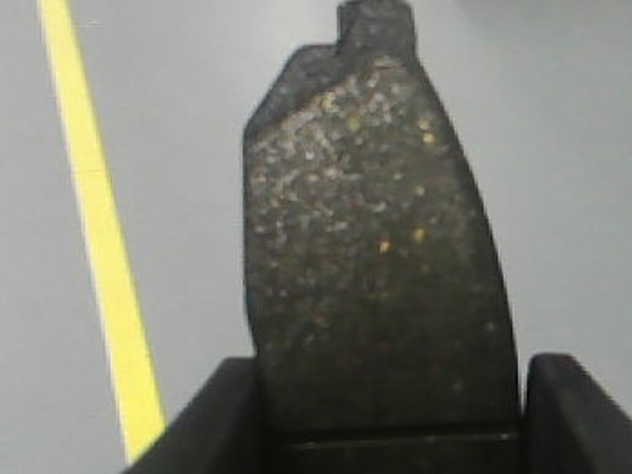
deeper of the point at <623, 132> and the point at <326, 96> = the point at <623, 132>
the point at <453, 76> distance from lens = 2.0 meters
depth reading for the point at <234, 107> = 1.8 meters
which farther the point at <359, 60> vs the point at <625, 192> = the point at <625, 192>
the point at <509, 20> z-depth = 2.3 meters
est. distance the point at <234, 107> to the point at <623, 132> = 0.9 meters
